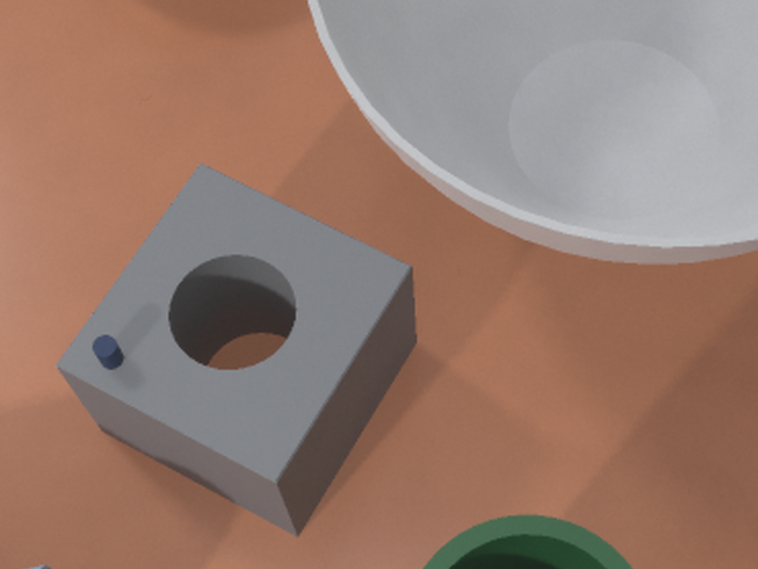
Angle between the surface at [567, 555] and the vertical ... 2°
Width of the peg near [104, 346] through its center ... 0.6 centimetres
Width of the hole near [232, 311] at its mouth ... 3.2 centimetres
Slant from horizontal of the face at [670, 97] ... 0°
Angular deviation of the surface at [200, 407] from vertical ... 90°
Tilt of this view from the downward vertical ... 27°
